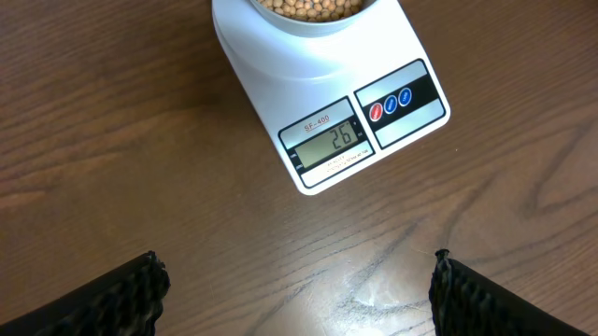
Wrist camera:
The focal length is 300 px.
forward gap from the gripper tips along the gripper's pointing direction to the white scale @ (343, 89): 18.8 centimetres.
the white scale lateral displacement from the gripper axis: Right 3.5 centimetres.
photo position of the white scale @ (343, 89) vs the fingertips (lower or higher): Higher.
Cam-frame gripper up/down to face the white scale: Up.
